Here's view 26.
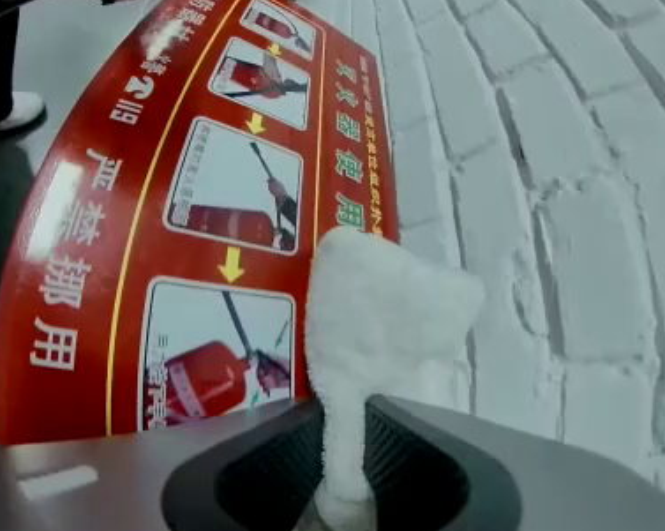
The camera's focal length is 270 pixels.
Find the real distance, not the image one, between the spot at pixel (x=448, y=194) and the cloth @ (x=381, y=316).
Looks like 16.3 centimeters.

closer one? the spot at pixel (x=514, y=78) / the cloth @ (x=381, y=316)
Looks like the cloth @ (x=381, y=316).

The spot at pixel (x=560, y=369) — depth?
It's roughly 12.8 centimeters from the lens.

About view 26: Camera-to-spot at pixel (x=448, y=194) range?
Somewhere near 22.0 centimeters.

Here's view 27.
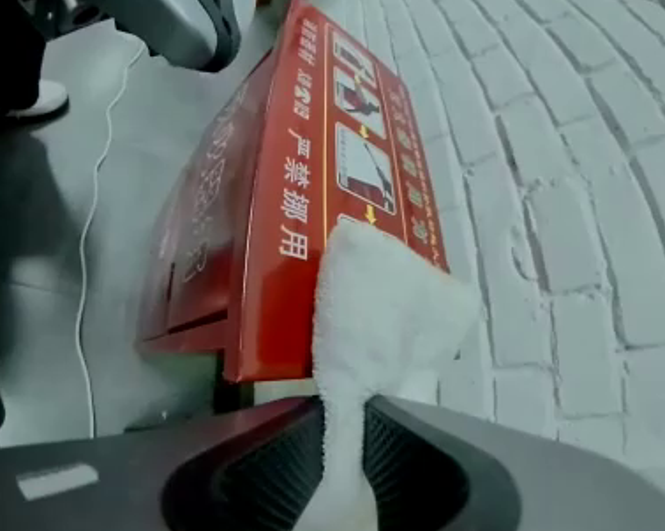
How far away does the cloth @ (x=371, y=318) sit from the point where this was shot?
It's about 10.8 centimeters away.

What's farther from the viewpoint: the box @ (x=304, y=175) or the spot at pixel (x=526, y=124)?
The farther one is the spot at pixel (x=526, y=124).

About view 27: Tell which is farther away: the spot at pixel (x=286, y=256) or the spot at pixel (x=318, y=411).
The spot at pixel (x=286, y=256) is further away.

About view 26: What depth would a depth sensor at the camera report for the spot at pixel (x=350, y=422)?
It's 9.8 centimeters away.

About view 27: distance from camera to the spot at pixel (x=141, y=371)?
The depth is 49.3 centimeters.

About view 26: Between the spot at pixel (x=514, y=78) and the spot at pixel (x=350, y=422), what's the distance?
I get 29.3 centimeters.

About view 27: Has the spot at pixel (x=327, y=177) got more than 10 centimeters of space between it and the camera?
Yes.

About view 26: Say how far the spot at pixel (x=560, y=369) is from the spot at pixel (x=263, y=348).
approx 17.6 centimeters

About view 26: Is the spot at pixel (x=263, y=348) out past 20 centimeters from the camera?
No.

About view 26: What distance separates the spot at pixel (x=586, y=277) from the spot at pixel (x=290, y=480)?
About 19.3 centimeters apart.

